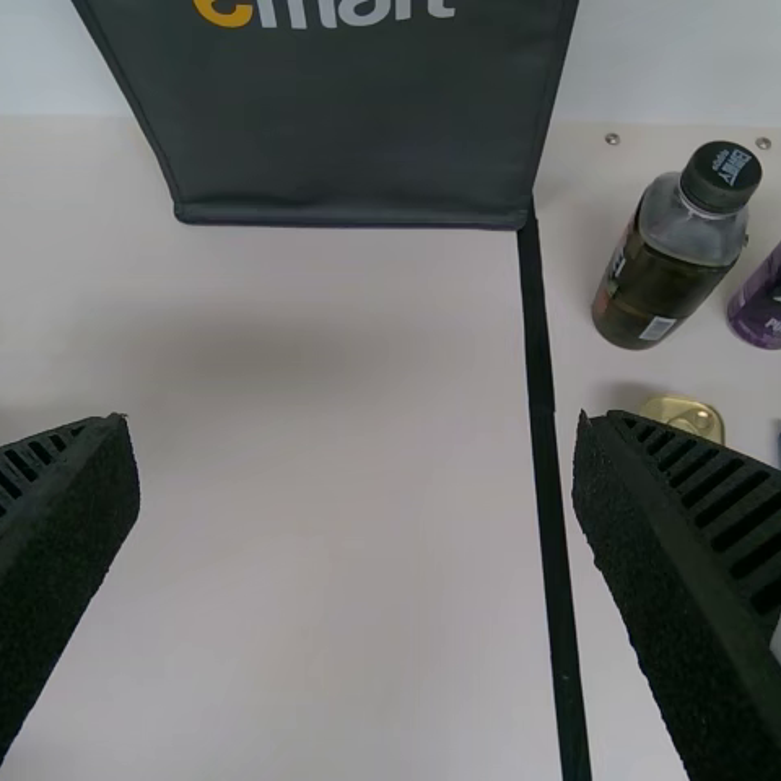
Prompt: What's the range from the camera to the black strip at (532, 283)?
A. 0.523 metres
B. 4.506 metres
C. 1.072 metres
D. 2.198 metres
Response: A.

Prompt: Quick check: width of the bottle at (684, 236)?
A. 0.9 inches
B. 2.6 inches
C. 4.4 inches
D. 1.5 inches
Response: B.

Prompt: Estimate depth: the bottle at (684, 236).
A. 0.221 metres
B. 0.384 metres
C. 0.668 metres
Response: B.

